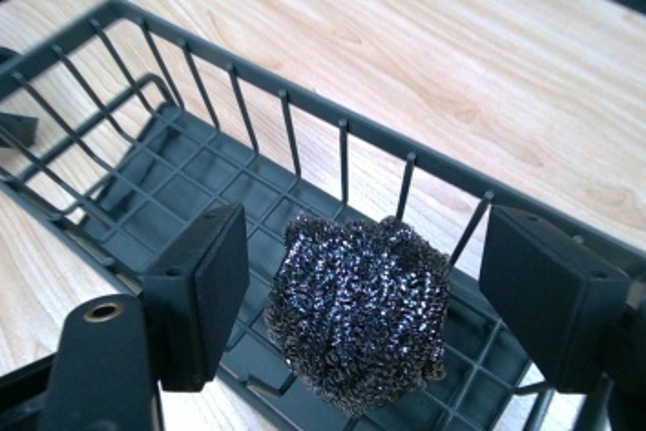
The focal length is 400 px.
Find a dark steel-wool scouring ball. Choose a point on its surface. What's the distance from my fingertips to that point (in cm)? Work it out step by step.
Where the fingertips would meet: at (364, 242), depth: about 11.2 cm
Dark steel-wool scouring ball: at (358, 294), depth: about 11.4 cm
Forward = object depth - fingertip depth = 11.4 - 11.2 = 0.2 cm
Right of the fingertips: about -0.2 cm
Down from the fingertips: about 1.5 cm
Distance = sqrt(forward^2 + right^2 + down^2) = sqrt(0.2^2 + (-0.2)^2 + 1.5^2) = 1.5 cm
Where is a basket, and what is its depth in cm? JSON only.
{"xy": [145, 156], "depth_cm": 22.0}
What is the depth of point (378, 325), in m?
0.111
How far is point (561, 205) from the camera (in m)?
0.230
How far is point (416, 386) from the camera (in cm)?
11.8
